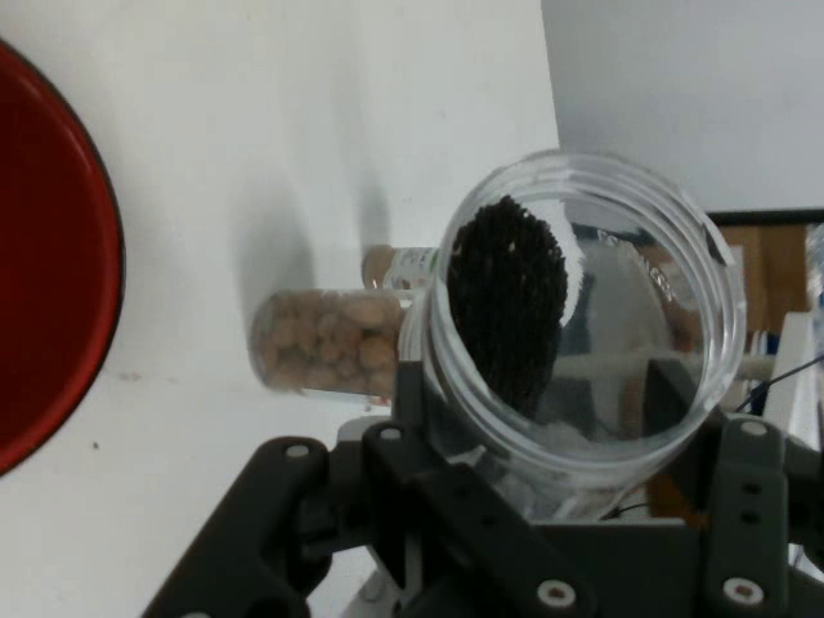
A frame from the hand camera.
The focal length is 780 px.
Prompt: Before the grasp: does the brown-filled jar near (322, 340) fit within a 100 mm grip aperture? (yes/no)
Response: yes

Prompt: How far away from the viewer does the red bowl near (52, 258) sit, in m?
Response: 0.300 m

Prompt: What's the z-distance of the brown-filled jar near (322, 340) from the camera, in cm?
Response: 41.6 cm

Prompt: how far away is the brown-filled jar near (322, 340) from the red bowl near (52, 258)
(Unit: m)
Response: 0.151 m

